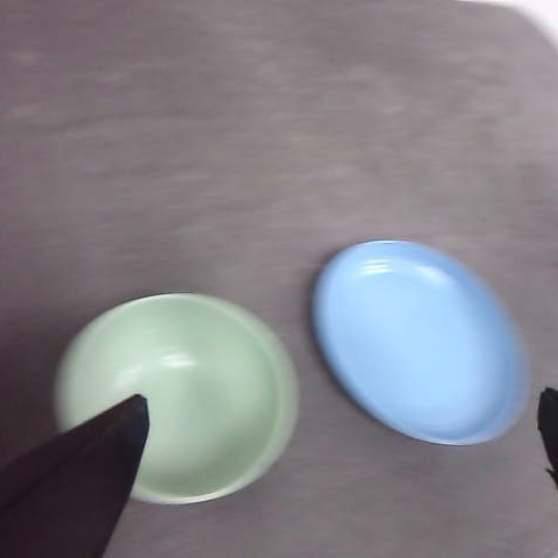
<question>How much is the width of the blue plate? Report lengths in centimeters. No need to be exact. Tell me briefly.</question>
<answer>Probably around 21 centimeters.</answer>
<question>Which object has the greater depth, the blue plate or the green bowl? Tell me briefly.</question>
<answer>That would be the blue plate.</answer>
